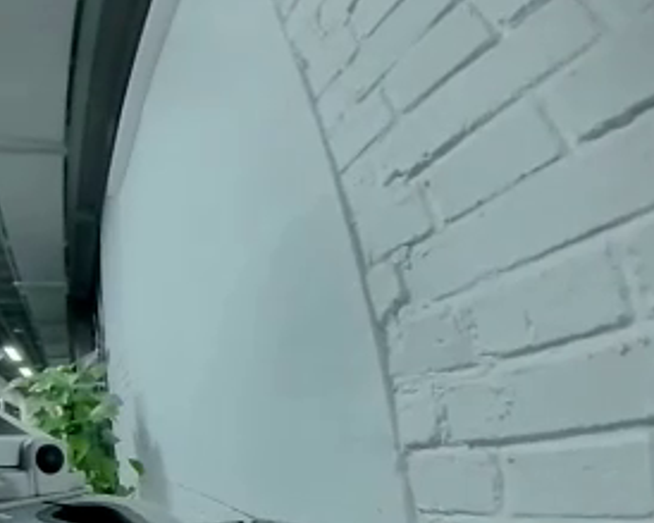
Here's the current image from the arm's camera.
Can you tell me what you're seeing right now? I see a pale, smooth surface beside white-painted brickwork, with some leafy greenery and part of a light-coloured device at the lower left.
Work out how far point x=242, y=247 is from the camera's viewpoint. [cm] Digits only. 64.6
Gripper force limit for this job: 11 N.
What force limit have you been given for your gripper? 11 N
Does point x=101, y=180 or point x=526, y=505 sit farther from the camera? point x=101, y=180
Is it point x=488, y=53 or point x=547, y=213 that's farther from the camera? point x=488, y=53
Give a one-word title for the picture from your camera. Wall
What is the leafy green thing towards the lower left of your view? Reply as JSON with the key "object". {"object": "plant"}
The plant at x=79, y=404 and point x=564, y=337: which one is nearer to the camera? point x=564, y=337
